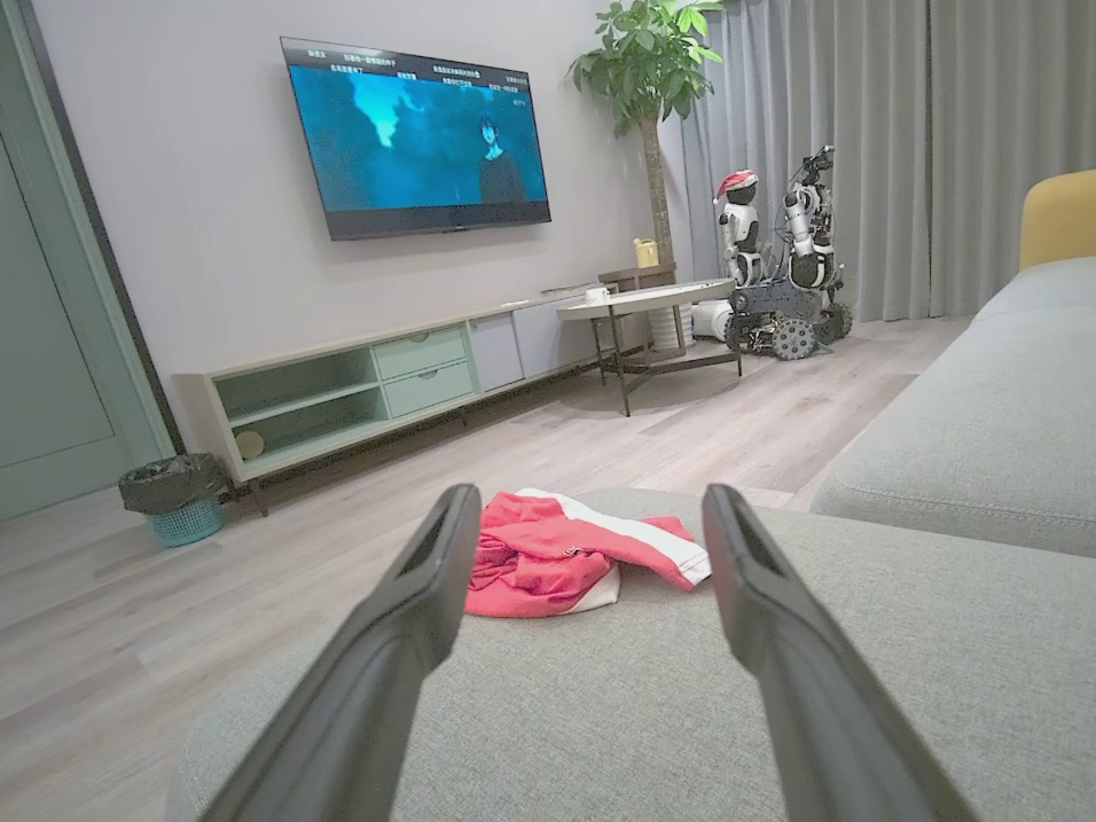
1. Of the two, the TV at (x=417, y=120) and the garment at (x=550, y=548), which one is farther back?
the TV
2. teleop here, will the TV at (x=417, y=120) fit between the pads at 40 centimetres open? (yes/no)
no
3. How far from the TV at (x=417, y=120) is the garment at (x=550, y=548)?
roughly 255.8 centimetres
